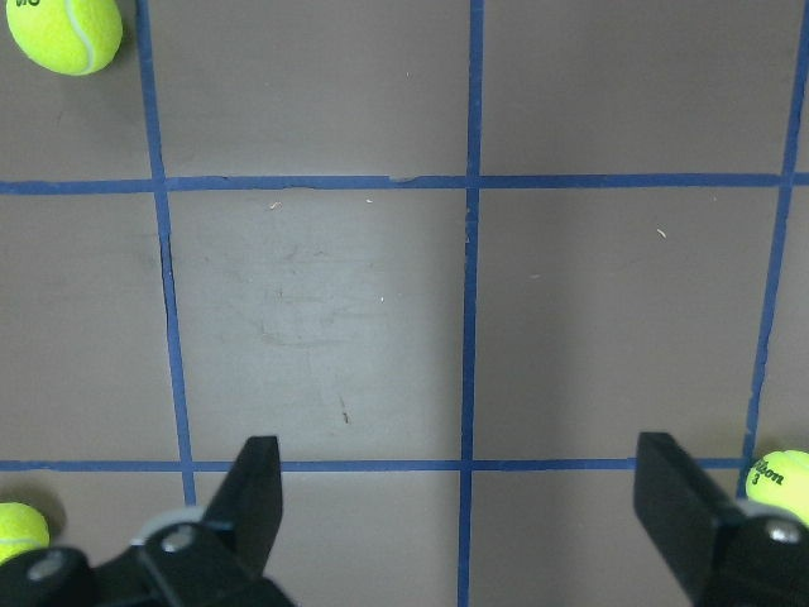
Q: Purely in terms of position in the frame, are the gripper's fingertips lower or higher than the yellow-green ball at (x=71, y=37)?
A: Lower.
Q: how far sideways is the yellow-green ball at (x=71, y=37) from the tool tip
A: Left by 238 mm.
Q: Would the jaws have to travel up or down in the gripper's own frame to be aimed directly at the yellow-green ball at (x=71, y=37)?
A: Up.
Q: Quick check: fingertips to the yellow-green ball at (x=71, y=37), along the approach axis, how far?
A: Approx. 250 mm.
